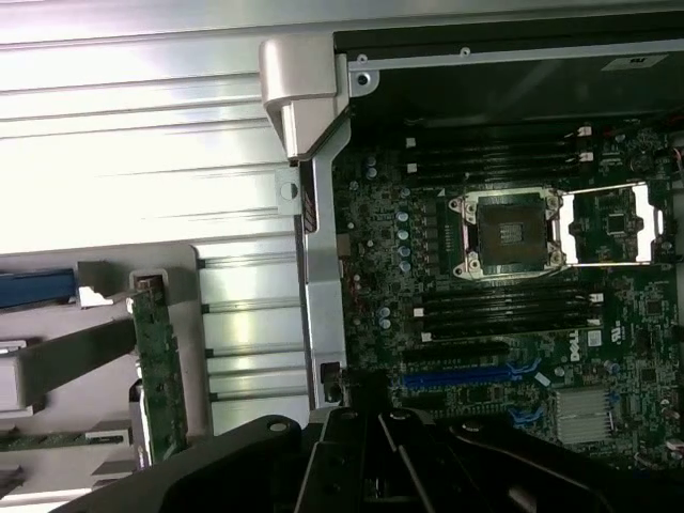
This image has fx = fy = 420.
What depth does the camera see the motherboard near column 481, row 322 at, in m? Digits only.
0.352

I want to know how far the spot at pixel column 462, row 114 is from the camera. Answer in m. Digits only.
0.323

Of the two, the spot at pixel column 319, row 230 and the spot at pixel column 325, row 497, which one is farther back?
spot at pixel column 319, row 230

Which is nearer to us in this shot, the spot at pixel column 455, row 490 or the spot at pixel column 99, row 479?
spot at pixel column 455, row 490

Along the viewing direction, how far away is the spot at pixel column 339, row 29, in m? Digits only.
0.358

